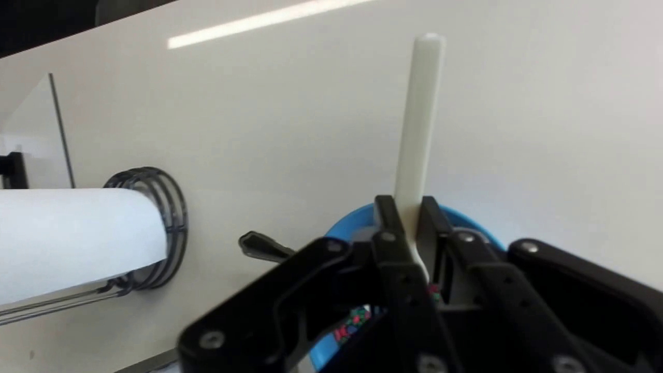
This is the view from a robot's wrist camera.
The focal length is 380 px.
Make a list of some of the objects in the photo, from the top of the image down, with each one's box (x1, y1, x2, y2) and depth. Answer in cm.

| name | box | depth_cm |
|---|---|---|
| black wire holder | [0, 167, 189, 326] | 48.6 |
| white paper towel roll | [0, 189, 166, 304] | 34.8 |

